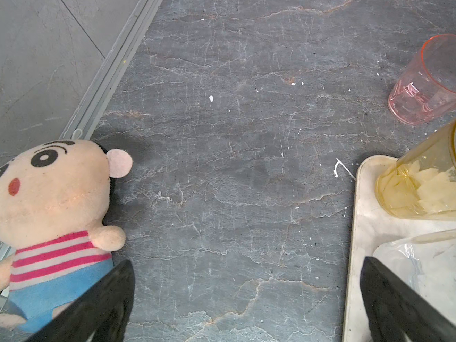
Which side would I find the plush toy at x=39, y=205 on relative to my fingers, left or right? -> left
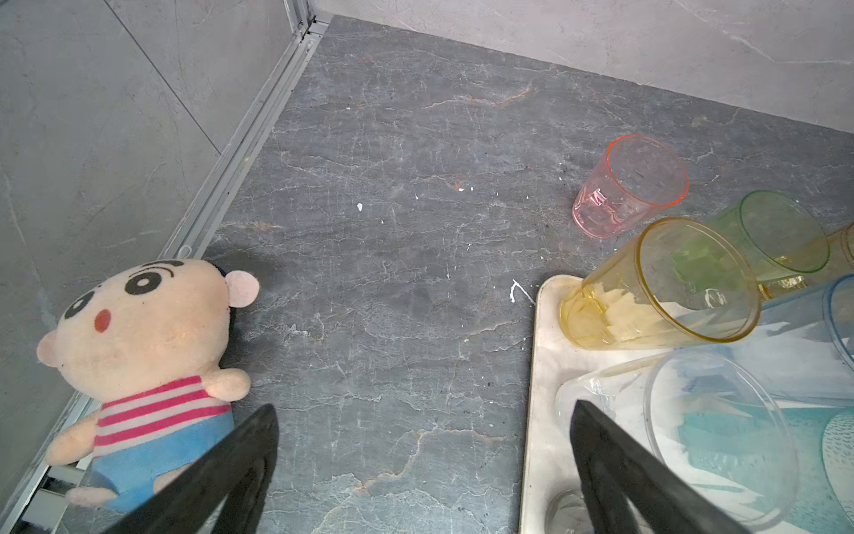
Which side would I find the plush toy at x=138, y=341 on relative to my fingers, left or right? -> left
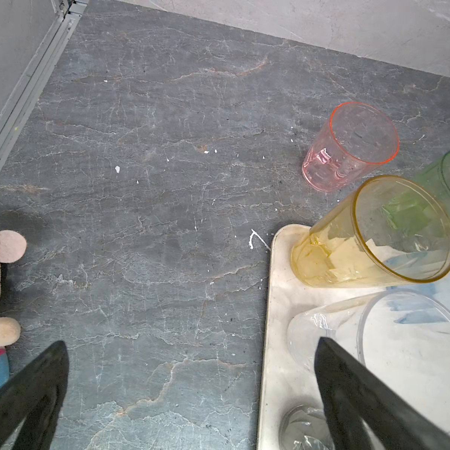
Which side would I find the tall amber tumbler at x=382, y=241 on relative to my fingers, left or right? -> right
